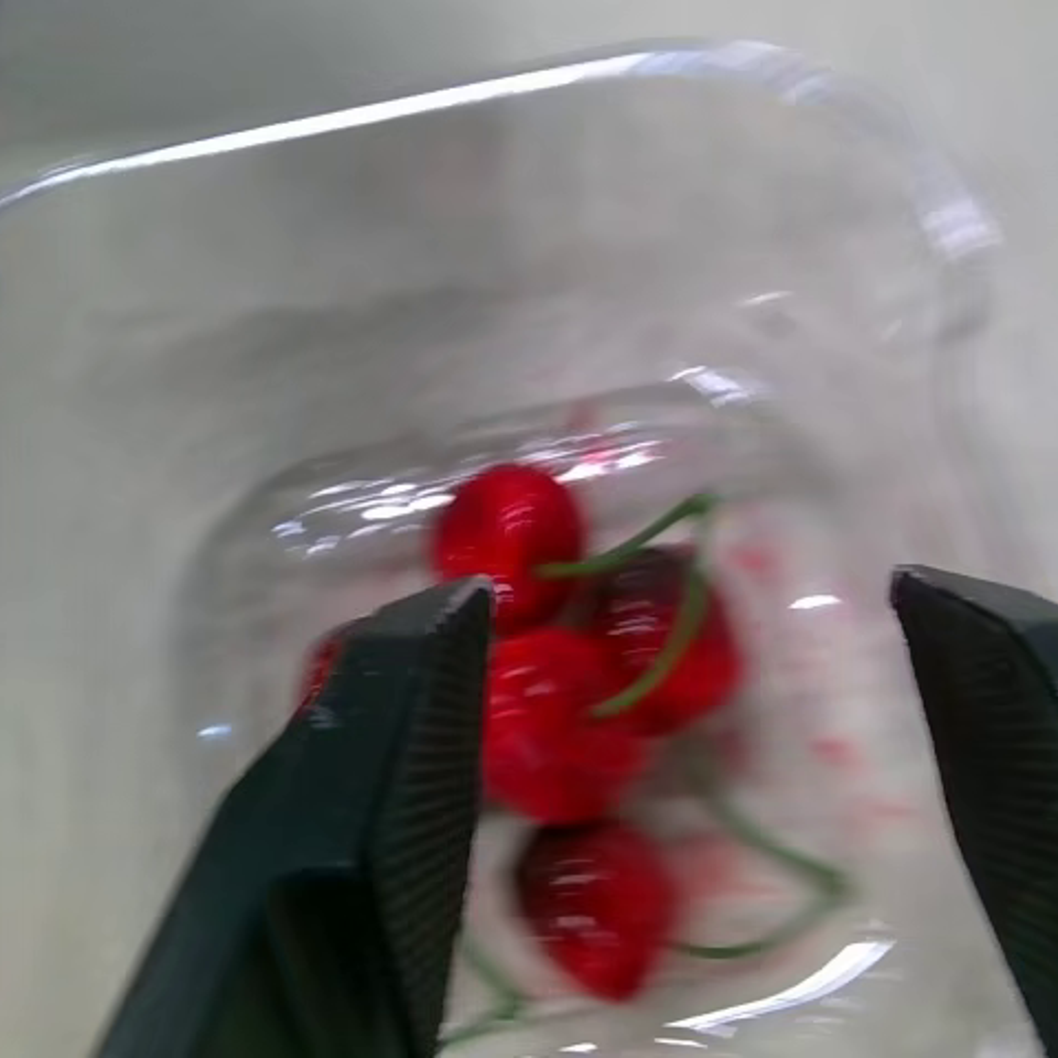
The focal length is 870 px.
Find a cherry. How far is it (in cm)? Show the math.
Location: (598, 891)
Endpoints: (523, 851), (664, 945)
Size in the image = √((664 - 523)² + (945 - 851)²) = 169 px
Actual size ≈ 2.8 cm
Depth = focal length × actual size / size in the image = 870 × 2.8 / 169 = 14.4 cm
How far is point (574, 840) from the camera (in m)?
0.146
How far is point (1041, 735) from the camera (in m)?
0.067
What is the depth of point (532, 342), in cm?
18.1
